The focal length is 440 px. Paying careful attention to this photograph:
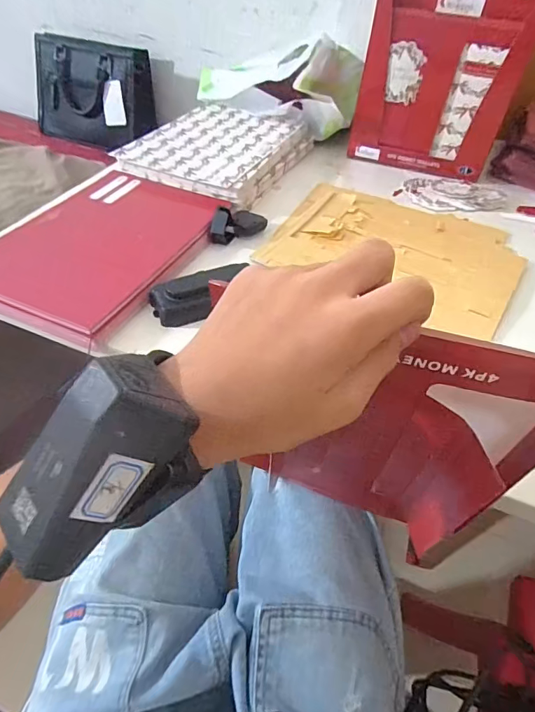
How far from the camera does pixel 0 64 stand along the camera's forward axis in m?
1.099

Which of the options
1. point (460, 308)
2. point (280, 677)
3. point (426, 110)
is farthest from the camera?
point (426, 110)

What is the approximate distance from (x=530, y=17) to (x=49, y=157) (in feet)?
2.599

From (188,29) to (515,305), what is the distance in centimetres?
87.3

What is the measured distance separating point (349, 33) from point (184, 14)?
1.128 feet

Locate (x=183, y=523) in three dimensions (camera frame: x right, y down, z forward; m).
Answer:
(-0.076, 0.152, 0.399)

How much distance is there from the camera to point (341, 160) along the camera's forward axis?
0.688 m

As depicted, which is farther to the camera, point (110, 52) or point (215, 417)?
point (110, 52)

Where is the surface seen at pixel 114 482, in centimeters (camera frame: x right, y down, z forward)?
(-4.4, 3.7, 12.8)

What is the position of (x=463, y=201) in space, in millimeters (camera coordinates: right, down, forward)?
(270, -212, 607)

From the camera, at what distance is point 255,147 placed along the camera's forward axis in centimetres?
61.9

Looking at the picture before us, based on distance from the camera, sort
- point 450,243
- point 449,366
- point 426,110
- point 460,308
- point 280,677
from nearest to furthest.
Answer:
1. point 449,366
2. point 280,677
3. point 460,308
4. point 450,243
5. point 426,110

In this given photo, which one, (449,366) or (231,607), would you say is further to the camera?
(231,607)

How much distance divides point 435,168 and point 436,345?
56.6 cm

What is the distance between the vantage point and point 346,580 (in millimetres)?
363

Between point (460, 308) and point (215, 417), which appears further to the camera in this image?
point (460, 308)

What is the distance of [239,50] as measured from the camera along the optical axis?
887 mm

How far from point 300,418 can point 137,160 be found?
0.515m

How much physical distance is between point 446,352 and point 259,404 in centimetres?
9.9

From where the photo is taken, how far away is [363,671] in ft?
1.097

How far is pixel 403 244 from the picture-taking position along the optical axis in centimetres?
51.4

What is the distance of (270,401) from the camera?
0.167 m

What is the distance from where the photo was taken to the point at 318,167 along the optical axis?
2.200 ft
